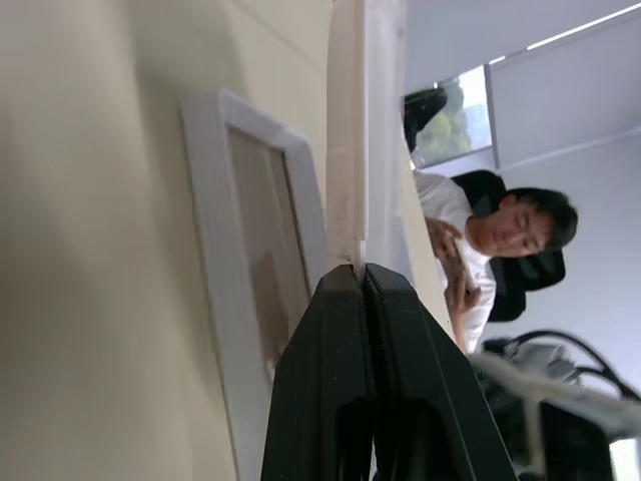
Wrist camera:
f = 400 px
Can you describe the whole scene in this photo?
Dark gripper fingers hold a pale, flat object above a cream-coloured surface, next to a white-rimmed rectangular item. In the background, a person with dark hair sits in a black chair and looks down at something in their hands. The room has pale walls and a window with greenery outside, and the view is tilted.
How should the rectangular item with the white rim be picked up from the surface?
Grip it by its raised rim.
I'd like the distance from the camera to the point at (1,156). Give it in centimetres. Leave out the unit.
10.4
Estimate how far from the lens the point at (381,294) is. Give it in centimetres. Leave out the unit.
7.6
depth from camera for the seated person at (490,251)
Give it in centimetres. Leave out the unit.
106.1
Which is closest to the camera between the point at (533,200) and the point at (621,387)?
point at (621,387)
